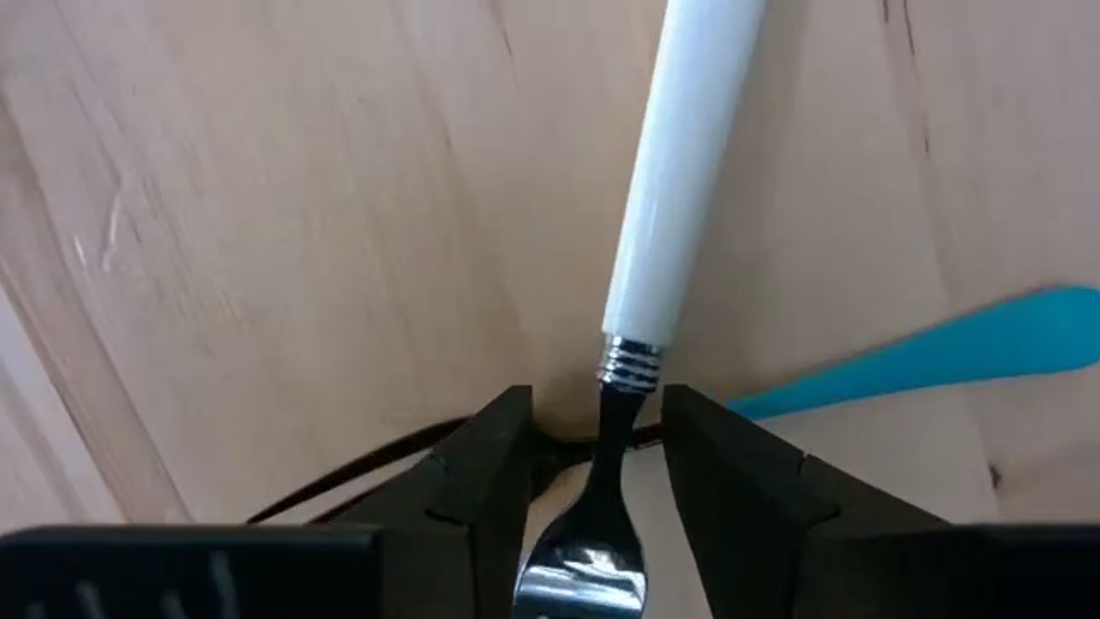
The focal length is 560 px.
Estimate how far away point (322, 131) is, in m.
0.104
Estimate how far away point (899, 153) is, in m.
0.113
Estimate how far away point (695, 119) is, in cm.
10.0
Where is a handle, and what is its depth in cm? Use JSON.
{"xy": [708, 33], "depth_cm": 9.8}
